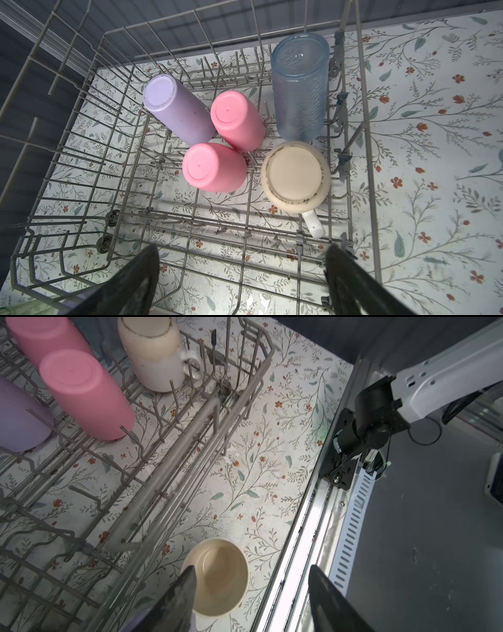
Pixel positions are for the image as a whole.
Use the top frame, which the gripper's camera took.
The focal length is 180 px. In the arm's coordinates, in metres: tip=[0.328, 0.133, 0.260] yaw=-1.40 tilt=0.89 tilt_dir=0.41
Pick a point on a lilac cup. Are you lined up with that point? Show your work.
Lilac cup: pixel (177, 109)
Where the gripper would land if lowered straight down: (280, 238)
Offset right in the picture ≈ -0.130 m
Offset up in the picture ≈ 0.175 m
Picture right, in the arm's axes = (cos(yaw), sin(yaw)) = (cos(-1.40), sin(-1.40)) = (0.170, -0.985)
Picture up, in the arm's axes = (-sin(yaw), cos(yaw)) = (0.985, 0.170)
Move = offset right × picture right + offset up × picture up = -0.130 × (0.170, -0.985) + 0.175 × (0.985, 0.170) = (0.150, 0.158) m
New position = tip + move = (0.328, 0.133) + (0.150, 0.158) = (0.478, 0.291) m
Distance to move = √(0.150² + 0.158²) = 0.218 m
Lined up (within 0.02 m)? 0.218 ≥ 0.02, so no
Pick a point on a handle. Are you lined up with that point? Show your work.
Handle: pixel (314, 225)
Where the gripper would land if lowered straight down: (280, 238)
Offset right in the picture ≈ 0.052 m
Offset up in the picture ≈ 0.016 m
Picture right, in the arm's axes = (cos(yaw), sin(yaw)) = (cos(-1.40), sin(-1.40)) = (0.170, -0.985)
Picture up, in the arm's axes = (-sin(yaw), cos(yaw)) = (0.985, 0.170)
Move = offset right × picture right + offset up × picture up = 0.052 × (0.170, -0.985) + 0.016 × (0.985, 0.170) = (0.025, -0.048) m
New position = tip + move = (0.328, 0.133) + (0.025, -0.048) = (0.353, 0.085) m
Distance to move = √(0.025² + (-0.048)²) = 0.054 m
Lined up (within 0.02 m)? 0.054 ≥ 0.02, so no
